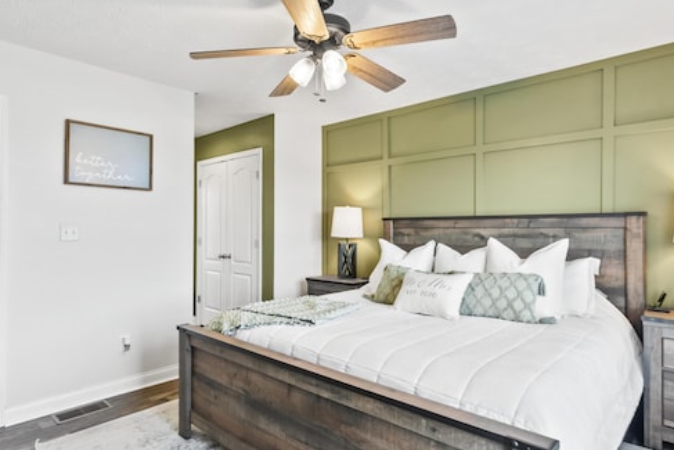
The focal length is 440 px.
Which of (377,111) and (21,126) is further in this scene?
(377,111)

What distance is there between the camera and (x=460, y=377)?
1.60 m

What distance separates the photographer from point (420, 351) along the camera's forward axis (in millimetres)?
1854

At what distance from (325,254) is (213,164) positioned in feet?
5.85

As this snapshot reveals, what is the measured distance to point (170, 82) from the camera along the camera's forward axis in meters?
3.46

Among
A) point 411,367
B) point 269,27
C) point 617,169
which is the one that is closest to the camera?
point 411,367

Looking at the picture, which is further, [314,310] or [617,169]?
[617,169]

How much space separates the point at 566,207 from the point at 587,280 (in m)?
0.69

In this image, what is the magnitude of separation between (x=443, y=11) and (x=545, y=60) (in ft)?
3.72

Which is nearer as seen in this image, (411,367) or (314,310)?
(411,367)

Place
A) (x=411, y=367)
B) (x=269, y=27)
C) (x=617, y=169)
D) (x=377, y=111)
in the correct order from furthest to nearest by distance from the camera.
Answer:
(x=377, y=111) → (x=617, y=169) → (x=269, y=27) → (x=411, y=367)

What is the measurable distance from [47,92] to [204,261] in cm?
283

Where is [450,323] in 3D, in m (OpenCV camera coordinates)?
(0.63, 0.54, 2.45)

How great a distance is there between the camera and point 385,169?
14.2 feet

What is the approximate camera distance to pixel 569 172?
326 cm

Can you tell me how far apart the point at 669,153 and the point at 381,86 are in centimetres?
192

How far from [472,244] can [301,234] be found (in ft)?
6.03

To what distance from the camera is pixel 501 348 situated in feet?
6.35

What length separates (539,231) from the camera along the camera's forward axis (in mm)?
3271

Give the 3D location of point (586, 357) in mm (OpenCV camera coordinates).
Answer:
(1054, 562, 1901)

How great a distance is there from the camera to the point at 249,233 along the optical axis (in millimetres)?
4705

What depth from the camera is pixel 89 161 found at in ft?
10.2

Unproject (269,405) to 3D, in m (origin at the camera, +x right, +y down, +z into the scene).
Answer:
(-0.33, 0.86, 2.09)
